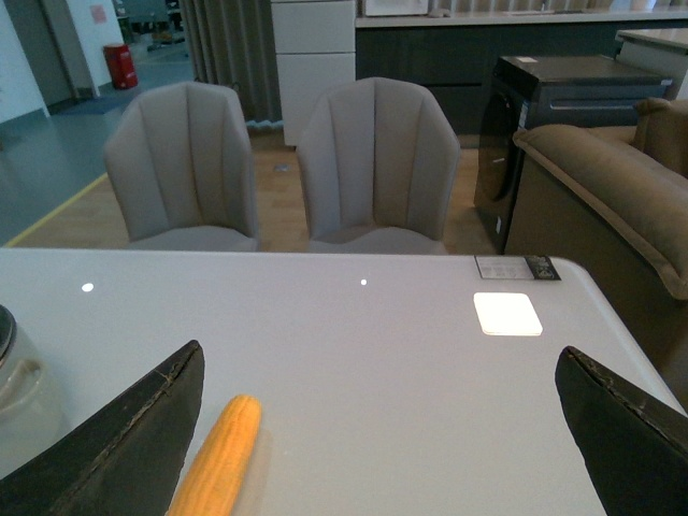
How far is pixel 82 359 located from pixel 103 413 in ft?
1.997

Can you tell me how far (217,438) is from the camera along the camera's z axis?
0.412 metres

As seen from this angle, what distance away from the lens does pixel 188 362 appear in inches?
3.57

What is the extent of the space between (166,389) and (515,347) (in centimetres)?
60.2

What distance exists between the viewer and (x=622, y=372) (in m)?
0.564

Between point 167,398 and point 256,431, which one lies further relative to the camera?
point 256,431

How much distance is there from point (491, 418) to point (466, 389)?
49mm

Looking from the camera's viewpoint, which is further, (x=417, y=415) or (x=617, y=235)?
(x=617, y=235)

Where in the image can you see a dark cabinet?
(558, 97)

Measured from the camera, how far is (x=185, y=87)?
122.6 centimetres

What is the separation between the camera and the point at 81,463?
0.208 feet

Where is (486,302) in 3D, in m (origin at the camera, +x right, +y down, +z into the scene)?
(0.230, 0.064, 0.693)

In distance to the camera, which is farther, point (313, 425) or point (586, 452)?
point (313, 425)

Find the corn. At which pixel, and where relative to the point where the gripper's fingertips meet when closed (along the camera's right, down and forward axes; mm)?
(217, 460), offset (-124, 158, 289)

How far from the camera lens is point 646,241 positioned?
102.4 centimetres

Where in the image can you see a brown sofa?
[612,183]

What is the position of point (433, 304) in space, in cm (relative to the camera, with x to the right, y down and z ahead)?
(14.4, 6.7, 68.9)

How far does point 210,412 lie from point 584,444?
0.476 m

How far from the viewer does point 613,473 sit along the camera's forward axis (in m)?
0.082

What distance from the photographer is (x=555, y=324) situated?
648 millimetres
